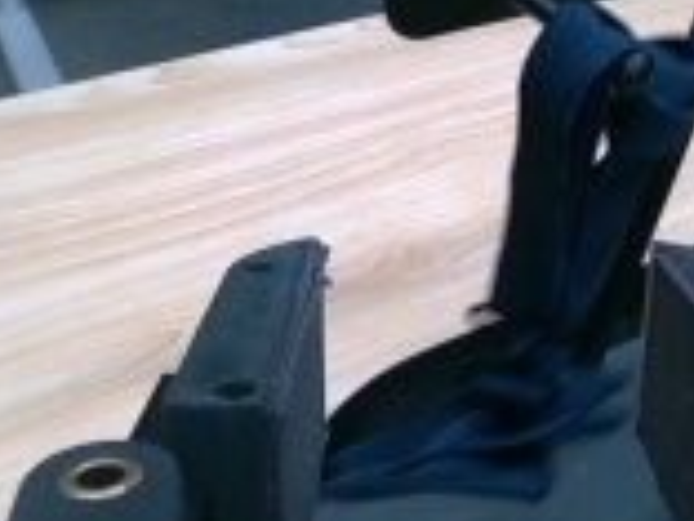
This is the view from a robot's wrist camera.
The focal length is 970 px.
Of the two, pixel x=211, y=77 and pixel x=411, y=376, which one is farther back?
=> pixel x=211, y=77
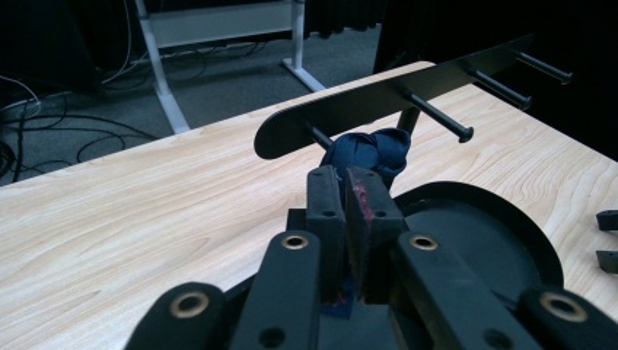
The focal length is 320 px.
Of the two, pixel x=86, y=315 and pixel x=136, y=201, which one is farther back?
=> pixel x=136, y=201
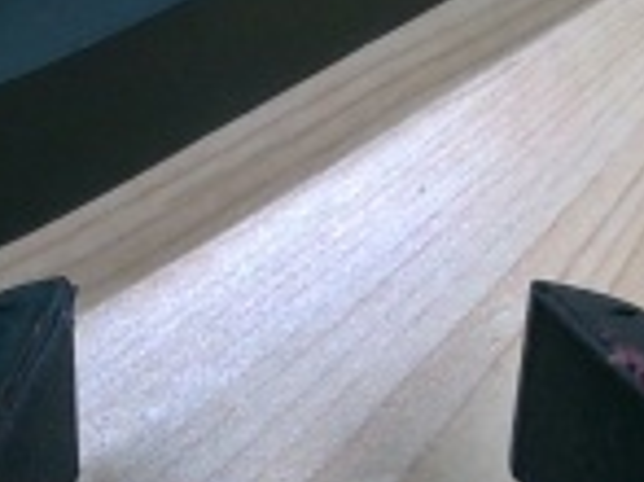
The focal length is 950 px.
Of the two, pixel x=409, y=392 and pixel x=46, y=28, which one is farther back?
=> pixel x=46, y=28
